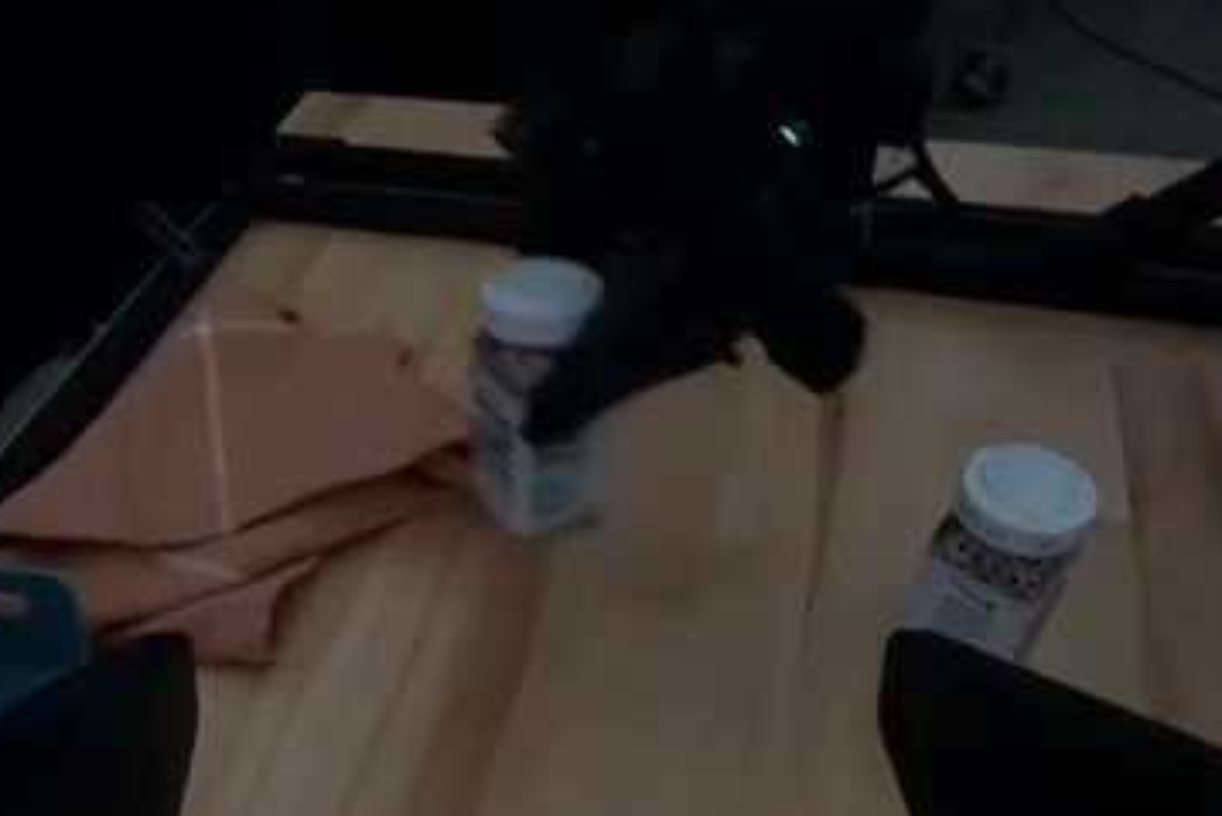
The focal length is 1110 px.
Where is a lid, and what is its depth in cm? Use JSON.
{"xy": [544, 288], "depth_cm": 40.1}
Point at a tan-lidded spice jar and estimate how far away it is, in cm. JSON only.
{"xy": [1012, 534], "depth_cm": 37.6}
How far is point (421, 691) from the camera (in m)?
0.47
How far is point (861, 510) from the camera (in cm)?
52.4
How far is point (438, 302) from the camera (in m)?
0.67
